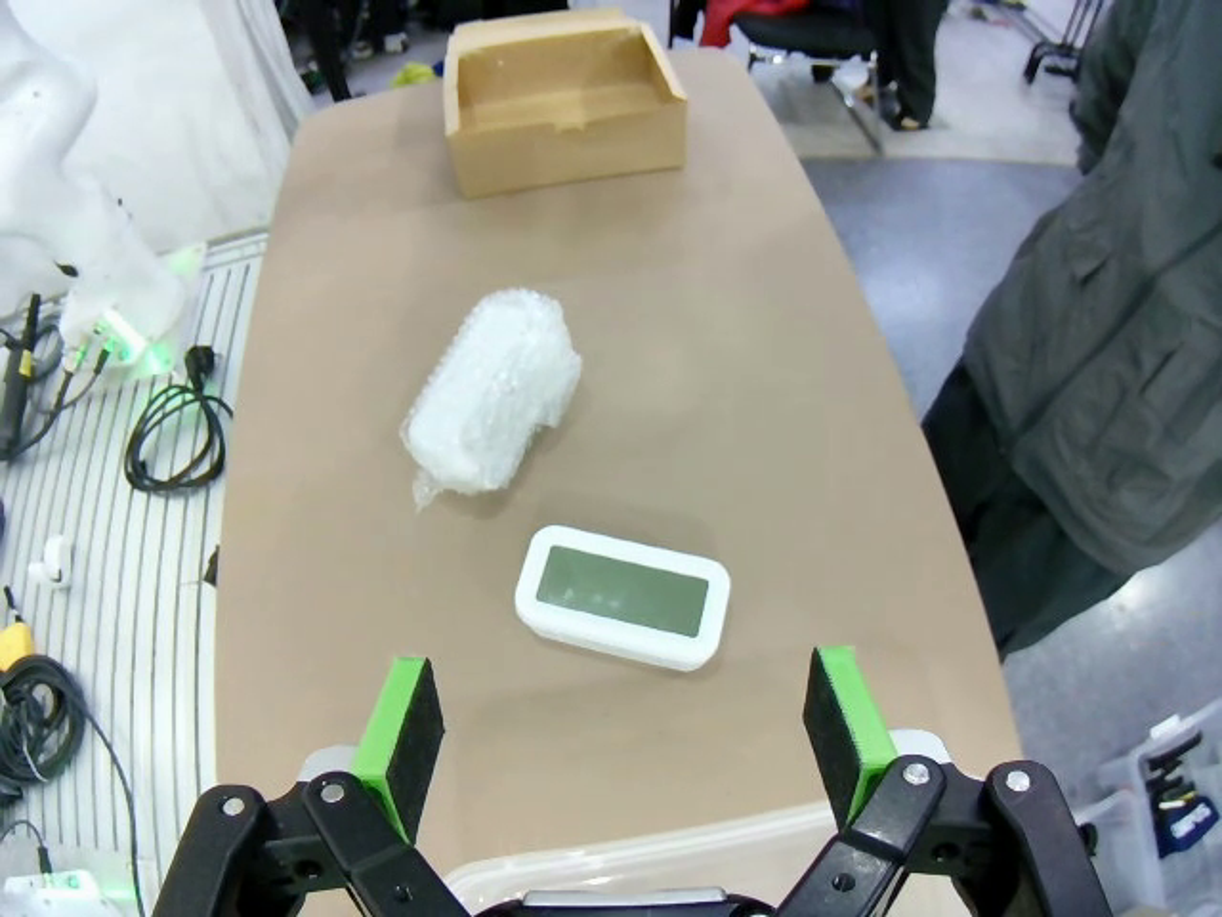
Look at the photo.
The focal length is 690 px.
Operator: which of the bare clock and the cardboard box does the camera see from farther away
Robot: cardboard box
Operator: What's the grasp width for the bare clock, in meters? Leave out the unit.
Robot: 0.07
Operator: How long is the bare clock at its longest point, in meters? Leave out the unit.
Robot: 0.13
